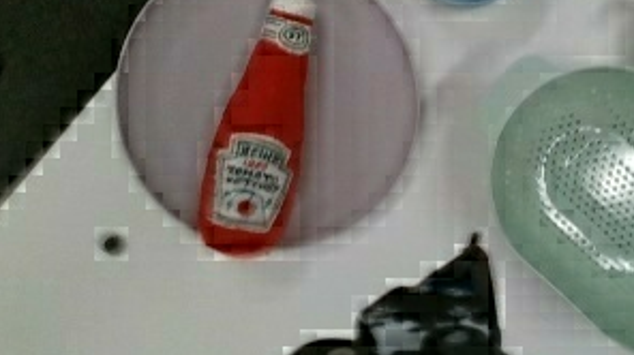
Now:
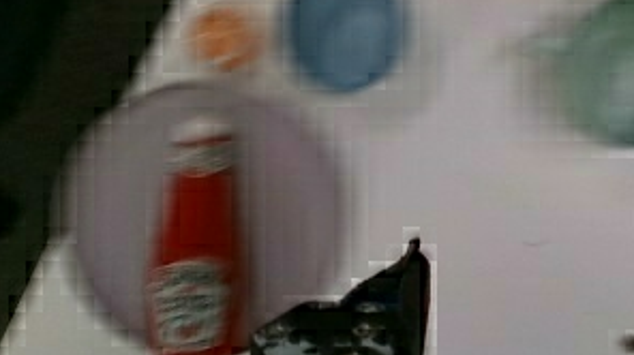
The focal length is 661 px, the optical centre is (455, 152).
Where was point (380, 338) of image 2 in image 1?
on the gripper
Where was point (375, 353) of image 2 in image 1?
on the gripper
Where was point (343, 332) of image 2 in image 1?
on the gripper
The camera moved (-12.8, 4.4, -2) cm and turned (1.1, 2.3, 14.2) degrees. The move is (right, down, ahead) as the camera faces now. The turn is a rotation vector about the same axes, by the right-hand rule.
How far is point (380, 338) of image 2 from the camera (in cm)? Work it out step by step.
In image 1: it moves with the camera, so can't triangulate
Estimated depth ≈ 11.1 cm
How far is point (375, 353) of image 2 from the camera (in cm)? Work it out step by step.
In image 1: it moves with the camera, so can't triangulate
Estimated depth ≈ 10.4 cm
